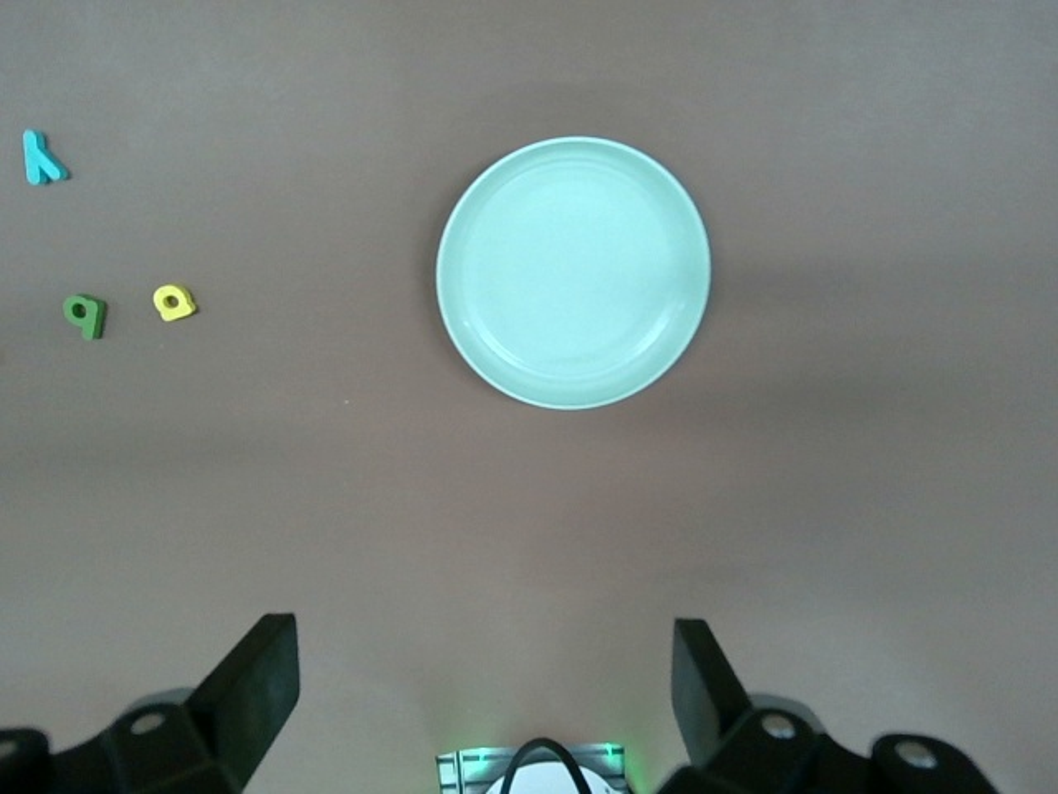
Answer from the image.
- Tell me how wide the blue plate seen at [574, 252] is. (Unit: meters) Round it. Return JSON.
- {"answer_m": 0.20}
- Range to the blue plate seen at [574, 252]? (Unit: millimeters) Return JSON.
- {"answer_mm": 477}
